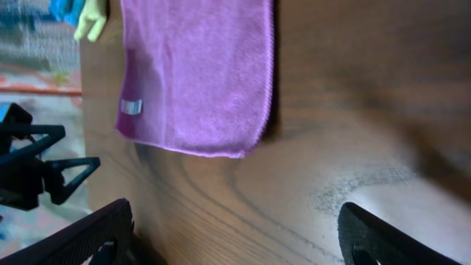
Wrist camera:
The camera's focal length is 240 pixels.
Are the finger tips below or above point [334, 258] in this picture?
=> above
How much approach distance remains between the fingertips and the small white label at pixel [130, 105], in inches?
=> 11 in
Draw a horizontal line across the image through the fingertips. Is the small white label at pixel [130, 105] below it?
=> no
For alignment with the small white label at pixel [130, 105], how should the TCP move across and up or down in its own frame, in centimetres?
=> 16 cm to the left, then 4 cm down
